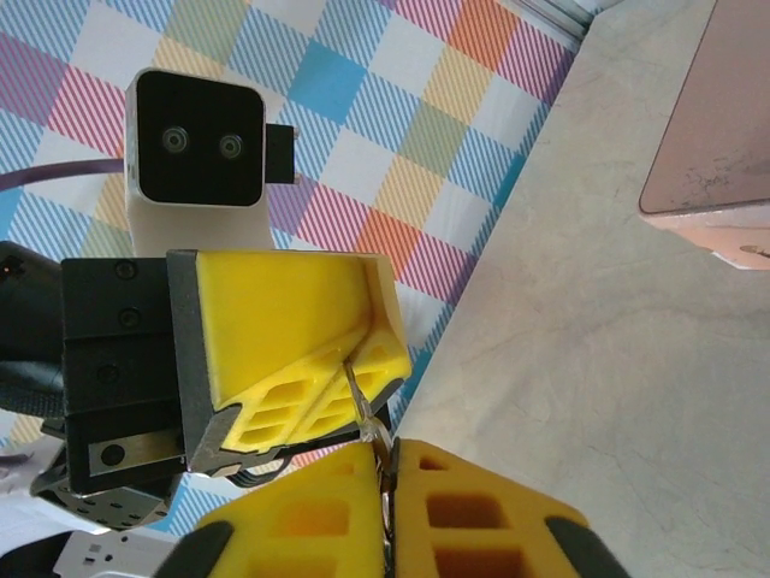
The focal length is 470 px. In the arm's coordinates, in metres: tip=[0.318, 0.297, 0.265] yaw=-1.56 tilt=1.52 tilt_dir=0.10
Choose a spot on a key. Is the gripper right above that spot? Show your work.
Key: at (384, 472)
Spot straight below the gripper: right of the picture
Gap right in the picture ≈ 0.011 m, ignoring height (the point only appears left of the landing spot because of the viewpoint)
Gap up in the picture ≈ -0.010 m
Picture right, in the arm's axes = (cos(yaw), sin(yaw)) = (cos(-1.56), sin(-1.56)) = (0.011, -1.000)
Picture up, in the arm's axes = (-sin(yaw), cos(yaw)) = (1.000, 0.011)
Move = gap right · picture right + gap up · picture up = 0.011 · (0.011, -1.000) + (-0.010) · (1.000, 0.011) = (-0.010, -0.011) m
New position = tip + move = (0.318, 0.297) + (-0.010, -0.011) = (0.308, 0.286) m
Length of the move = √((-0.010)² + (-0.011)²) = 0.015 m
Lined up (within 0.02 m)? 0.015 < 0.02, so yes
